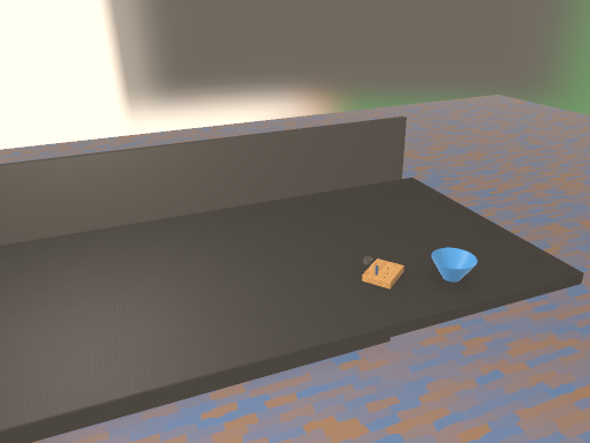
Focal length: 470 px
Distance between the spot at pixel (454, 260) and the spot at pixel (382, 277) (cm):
17
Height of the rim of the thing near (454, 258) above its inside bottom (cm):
4
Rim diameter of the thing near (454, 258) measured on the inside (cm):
9
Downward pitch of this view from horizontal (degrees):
25
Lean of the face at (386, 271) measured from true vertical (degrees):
90
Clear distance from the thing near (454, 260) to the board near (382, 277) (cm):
6
